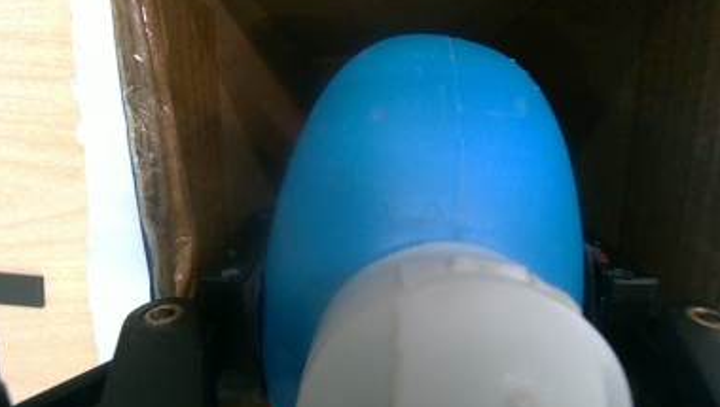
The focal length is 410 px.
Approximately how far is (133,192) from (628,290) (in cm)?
25.1

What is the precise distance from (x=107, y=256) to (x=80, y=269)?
29 mm

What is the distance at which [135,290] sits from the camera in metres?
0.25

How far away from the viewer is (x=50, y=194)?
0.26m

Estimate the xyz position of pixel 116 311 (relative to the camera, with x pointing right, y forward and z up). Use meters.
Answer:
(-0.152, 0.257, -0.068)

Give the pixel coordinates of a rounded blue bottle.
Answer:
(429, 158)

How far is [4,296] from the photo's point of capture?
26.9 centimetres

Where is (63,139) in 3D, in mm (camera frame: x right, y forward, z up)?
(-180, 250, 39)

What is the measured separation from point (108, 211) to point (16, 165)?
0.226ft

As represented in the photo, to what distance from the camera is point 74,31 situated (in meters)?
0.23

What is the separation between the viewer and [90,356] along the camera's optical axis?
0.896 ft

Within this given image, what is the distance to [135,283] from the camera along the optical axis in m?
0.25

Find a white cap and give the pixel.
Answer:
(467, 349)

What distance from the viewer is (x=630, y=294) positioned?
0.07 m

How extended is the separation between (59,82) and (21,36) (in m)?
0.03

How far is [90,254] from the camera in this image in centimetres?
25.5

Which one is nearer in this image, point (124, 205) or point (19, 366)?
point (124, 205)

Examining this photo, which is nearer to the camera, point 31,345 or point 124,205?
point 124,205
